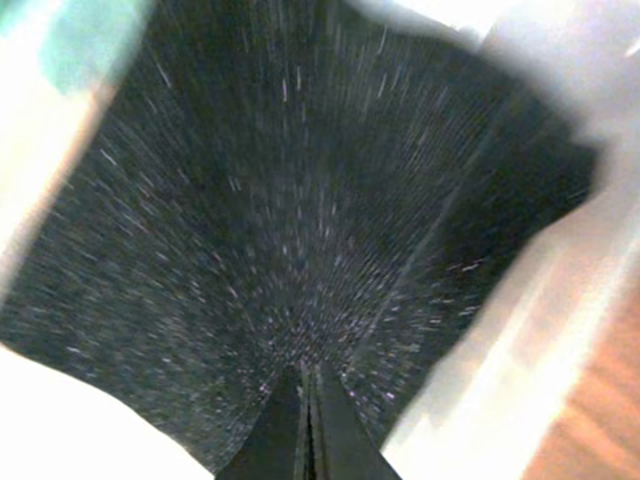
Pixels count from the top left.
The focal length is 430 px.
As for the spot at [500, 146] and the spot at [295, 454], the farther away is the spot at [500, 146].
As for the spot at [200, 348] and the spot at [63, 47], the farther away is the spot at [63, 47].
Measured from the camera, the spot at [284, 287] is twenty-five centimetres away.
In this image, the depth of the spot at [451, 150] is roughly twenty-six centimetres.
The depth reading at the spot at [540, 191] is twenty-seven centimetres.
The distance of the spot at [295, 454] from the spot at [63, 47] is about thirty-five centimetres.
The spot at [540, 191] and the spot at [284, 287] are seventeen centimetres apart.
